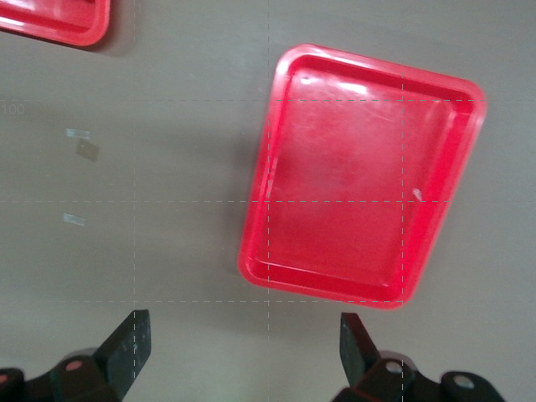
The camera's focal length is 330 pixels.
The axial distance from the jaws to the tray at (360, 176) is 11.8 inches.
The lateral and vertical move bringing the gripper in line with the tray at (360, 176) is 5.5 inches right and 2.4 inches up.
